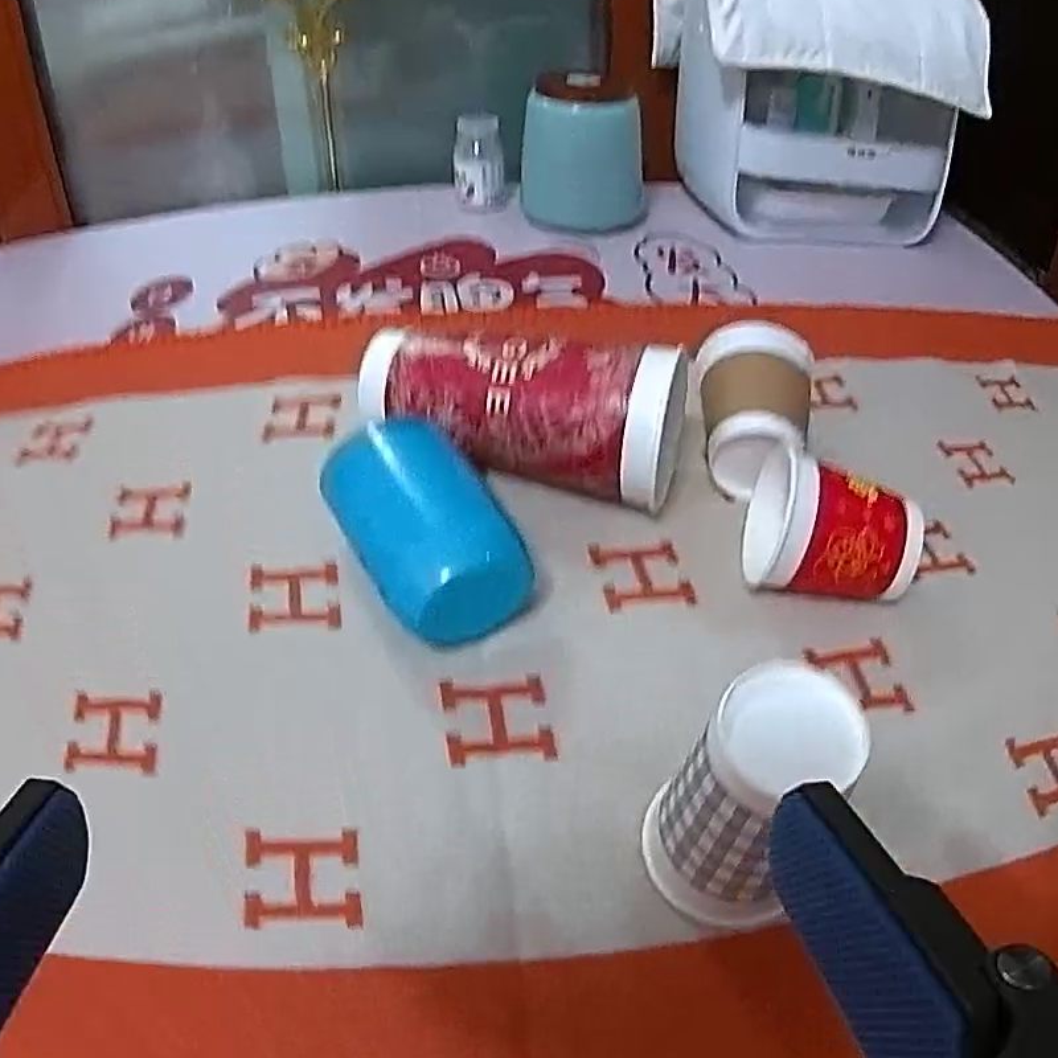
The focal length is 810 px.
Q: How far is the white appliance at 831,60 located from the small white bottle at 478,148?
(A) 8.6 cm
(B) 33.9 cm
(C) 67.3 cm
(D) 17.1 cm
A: (B) 33.9 cm
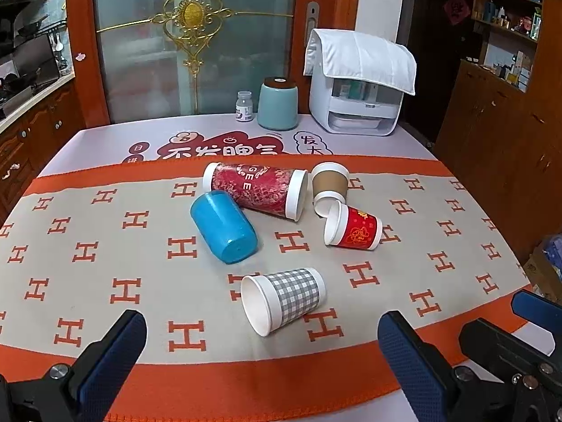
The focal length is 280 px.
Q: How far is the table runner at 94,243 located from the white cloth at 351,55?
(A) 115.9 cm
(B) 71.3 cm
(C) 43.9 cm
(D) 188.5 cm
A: (B) 71.3 cm
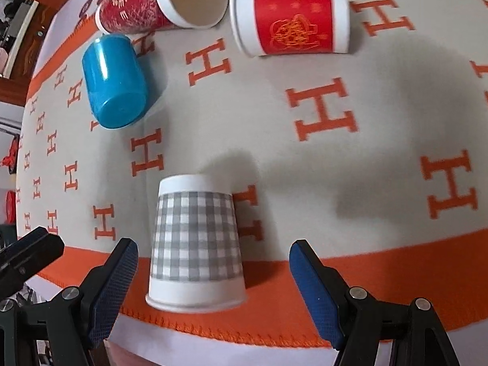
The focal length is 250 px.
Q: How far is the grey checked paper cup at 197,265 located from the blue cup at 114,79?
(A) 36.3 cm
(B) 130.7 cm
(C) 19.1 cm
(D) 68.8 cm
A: (C) 19.1 cm
